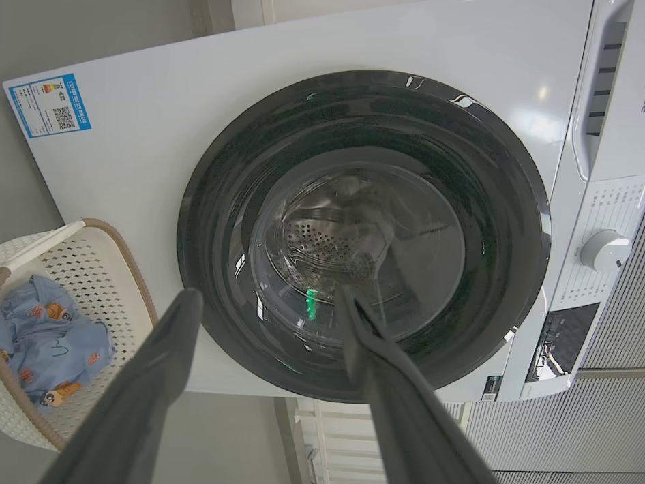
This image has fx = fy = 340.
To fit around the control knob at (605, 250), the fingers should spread 5.1 cm.
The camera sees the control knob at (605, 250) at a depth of 39.7 cm.
